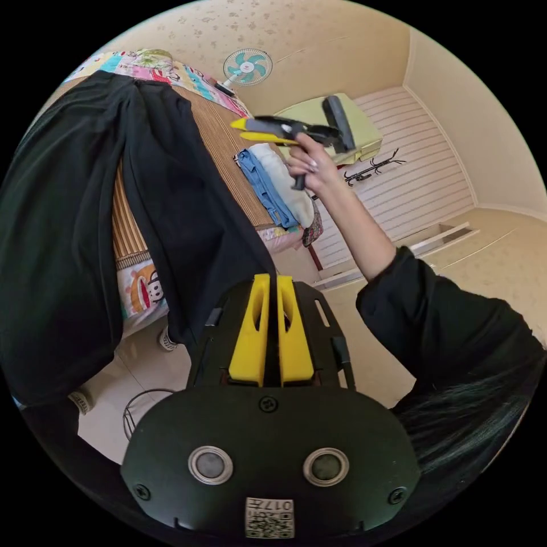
Depth of pixel <285, 223> from the viewer? In millimeters, please.
Answer: Around 502 millimetres
